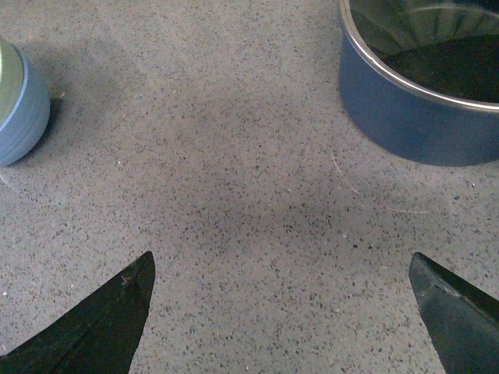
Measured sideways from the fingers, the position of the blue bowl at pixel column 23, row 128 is 21.1 centimeters to the left.
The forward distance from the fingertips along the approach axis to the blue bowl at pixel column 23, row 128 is 19.0 centimeters.
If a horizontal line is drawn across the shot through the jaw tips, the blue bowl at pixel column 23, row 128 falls above it.
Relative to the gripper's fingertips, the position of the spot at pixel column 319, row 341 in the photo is lower.
